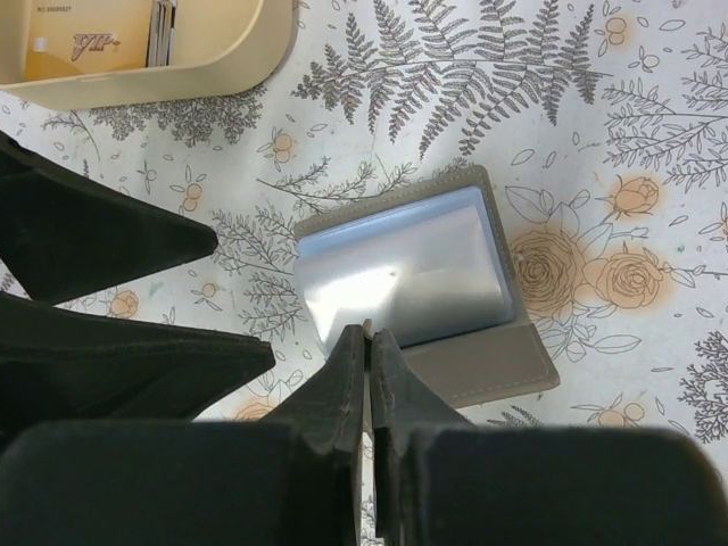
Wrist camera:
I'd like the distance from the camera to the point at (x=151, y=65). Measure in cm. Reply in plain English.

The z-distance from the camera to the point at (x=151, y=65) is 28cm.

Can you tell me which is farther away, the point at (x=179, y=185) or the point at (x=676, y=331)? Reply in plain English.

As for the point at (x=179, y=185) and the point at (x=676, y=331), the farther away is the point at (x=179, y=185).

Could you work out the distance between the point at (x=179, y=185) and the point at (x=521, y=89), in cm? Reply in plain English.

The distance of the point at (x=179, y=185) from the point at (x=521, y=89) is about 20cm.

